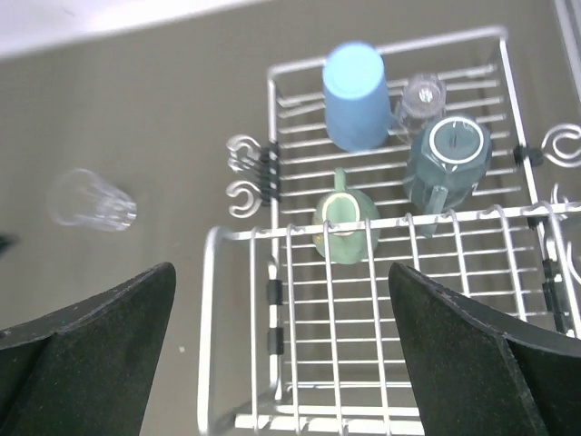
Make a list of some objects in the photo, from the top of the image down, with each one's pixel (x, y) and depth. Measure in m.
clear glass: [422, 101]; 0.395 m
blue cup: [359, 117]; 0.386 m
dark teal mug: [448, 161]; 0.329 m
clear glass: [79, 197]; 0.605 m
green mug: [342, 204]; 0.395 m
white wire dish rack: [325, 348]; 0.464 m

